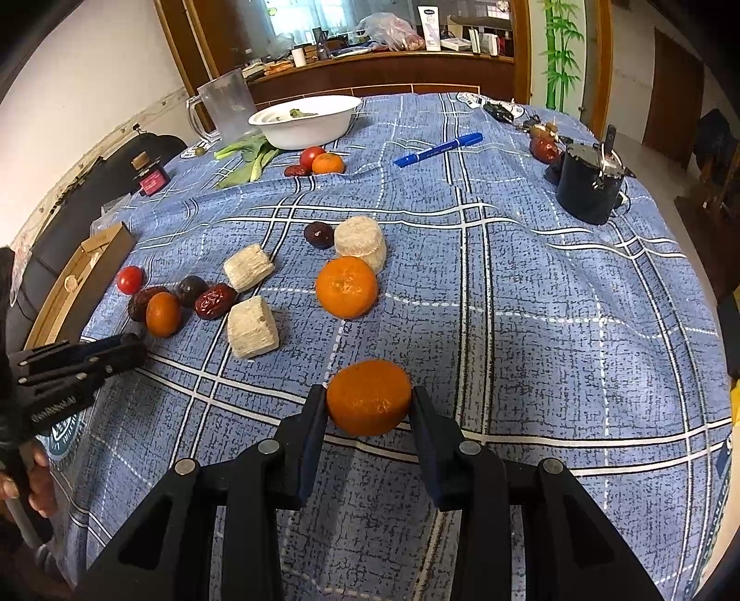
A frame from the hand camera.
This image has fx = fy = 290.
**Question:** Depth reading at pixel (275, 92)? [metres] Just the number.
**Answer:** 0.787

**Question:** What is the distance between the camera and pixel (155, 379)? [metres] Just the number.
**Answer:** 0.163

**Question:** Give me the depth of pixel (306, 440). [metres] Just the number.
**Answer:** 0.079

**Question:** What is the depth value of pixel (326, 305)? [metres] Just the number.
**Answer:** 0.153

**Question:** Camera-to-pixel (498, 194) range? [metres] Just the number.
**Answer:** 0.207

**Question:** Does the gap between the lens and pixel (397, 512) exceed 0.2 m?
**Answer:** nope

**Question:** How far from pixel (275, 92) is pixel (326, 305)? [metres] Just the number.
**Answer:** 1.114

